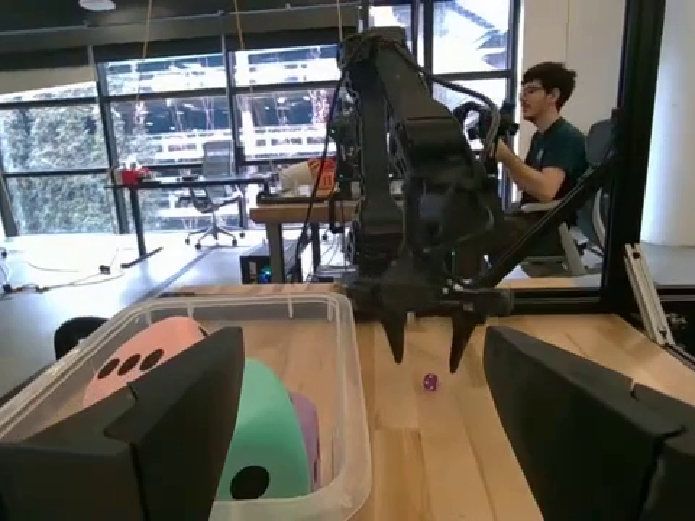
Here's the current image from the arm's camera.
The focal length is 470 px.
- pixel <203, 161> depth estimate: 14 feet
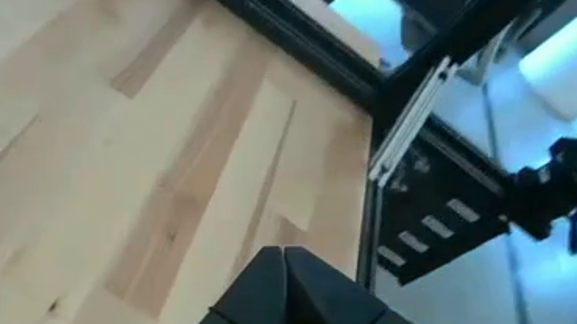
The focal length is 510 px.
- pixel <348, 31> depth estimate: 2 feet
